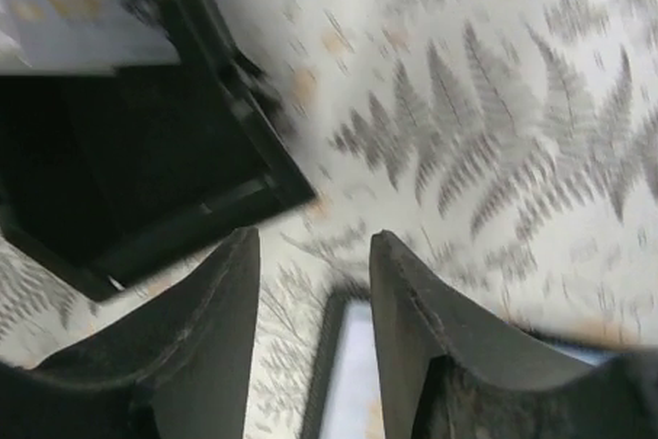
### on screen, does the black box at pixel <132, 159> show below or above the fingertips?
The black box at pixel <132, 159> appears above the fingertips in the frame.

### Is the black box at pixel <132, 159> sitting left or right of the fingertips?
Confirmed: left.

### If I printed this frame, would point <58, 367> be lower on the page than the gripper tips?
Yes.

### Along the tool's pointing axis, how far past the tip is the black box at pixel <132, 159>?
That'd be 0.134 metres.

